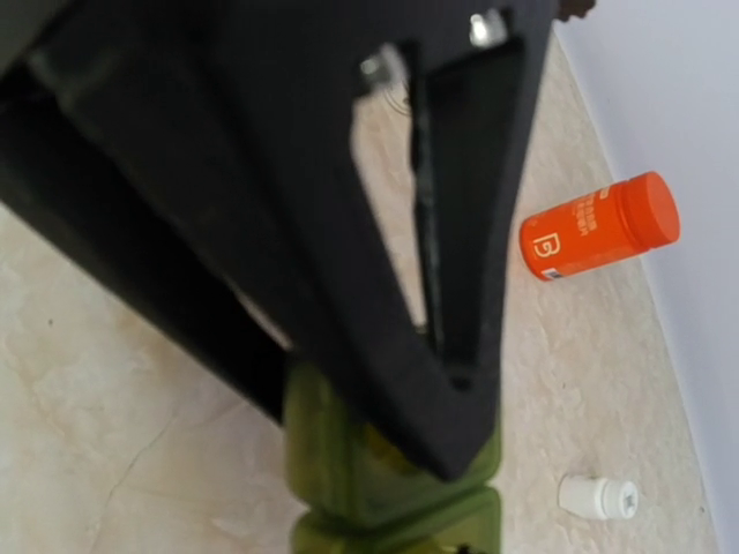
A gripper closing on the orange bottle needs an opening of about 0.051 m.
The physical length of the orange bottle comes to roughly 0.115 m.
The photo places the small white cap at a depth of 0.367 m.
